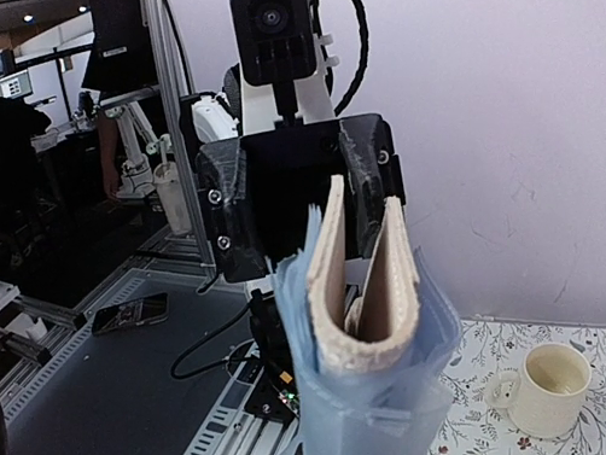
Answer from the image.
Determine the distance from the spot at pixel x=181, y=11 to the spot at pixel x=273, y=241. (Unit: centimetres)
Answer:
58.8 cm
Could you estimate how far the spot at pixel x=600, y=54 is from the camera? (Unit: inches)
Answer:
16.8 in
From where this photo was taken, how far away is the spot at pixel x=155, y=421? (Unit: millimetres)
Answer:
521 mm
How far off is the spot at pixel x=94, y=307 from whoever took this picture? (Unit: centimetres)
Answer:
80.2 cm
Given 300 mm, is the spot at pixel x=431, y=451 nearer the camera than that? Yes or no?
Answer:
no
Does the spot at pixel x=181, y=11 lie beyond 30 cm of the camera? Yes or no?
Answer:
yes
